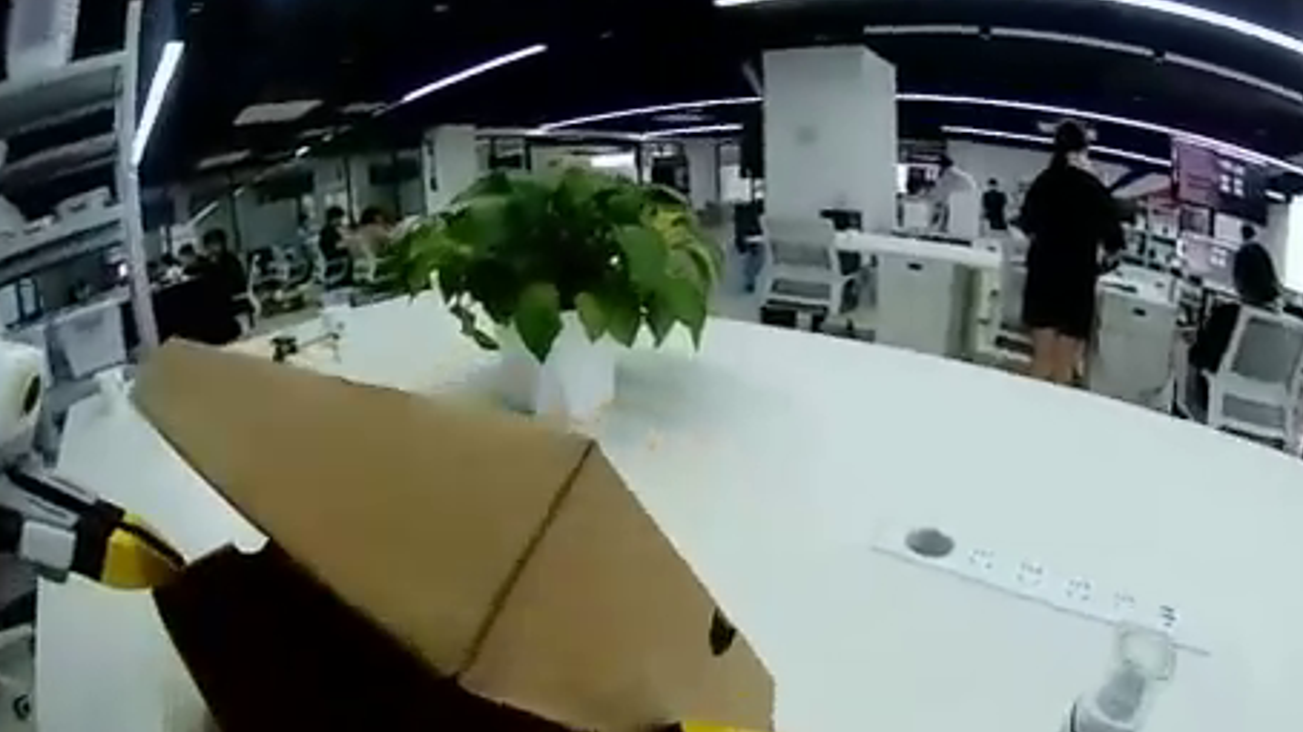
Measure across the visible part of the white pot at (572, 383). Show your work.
Physical size ≈ 13.2 cm
Opposite edges: (503, 367), (612, 367)
Apparent size = 612 − 503 = 109 px
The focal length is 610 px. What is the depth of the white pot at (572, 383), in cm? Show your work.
Depth = focal length × physical size ÷ apparent size = 610 × 13.2 ÷ 109 = 73.9 cm
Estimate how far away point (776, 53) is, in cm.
464.1
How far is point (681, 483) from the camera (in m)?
0.543
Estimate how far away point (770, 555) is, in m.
0.437
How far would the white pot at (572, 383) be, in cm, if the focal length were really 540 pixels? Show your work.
Depth = focal length × physical size ÷ apparent size = 540 × 13.2 ÷ 109 = 65.4 cm
